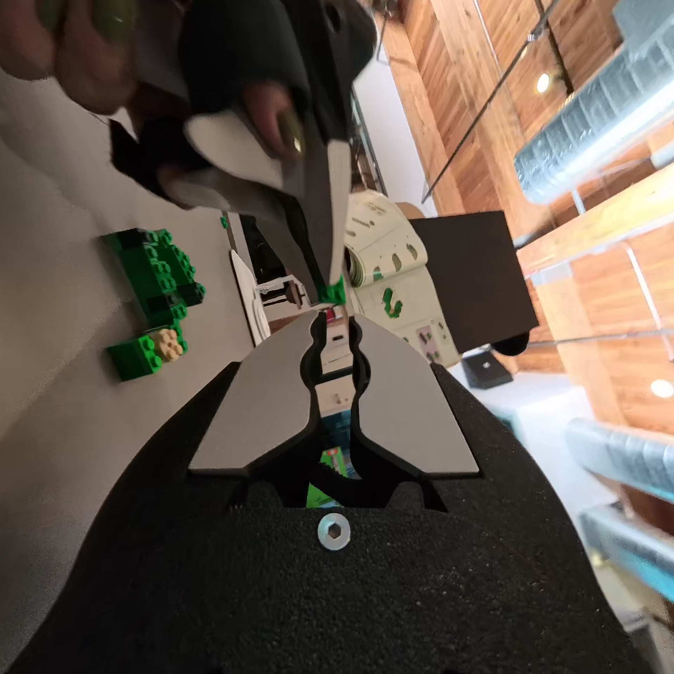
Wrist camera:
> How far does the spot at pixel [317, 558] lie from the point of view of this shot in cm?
5 centimetres.
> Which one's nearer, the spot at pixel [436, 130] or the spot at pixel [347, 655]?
The spot at pixel [347, 655].
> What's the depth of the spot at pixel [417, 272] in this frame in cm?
54 centimetres.
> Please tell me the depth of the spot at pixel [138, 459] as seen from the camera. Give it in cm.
6 centimetres.
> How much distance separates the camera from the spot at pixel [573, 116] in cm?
167 centimetres.
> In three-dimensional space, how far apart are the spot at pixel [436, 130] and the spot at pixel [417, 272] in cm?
492 centimetres.
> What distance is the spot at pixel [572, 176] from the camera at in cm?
184 centimetres.
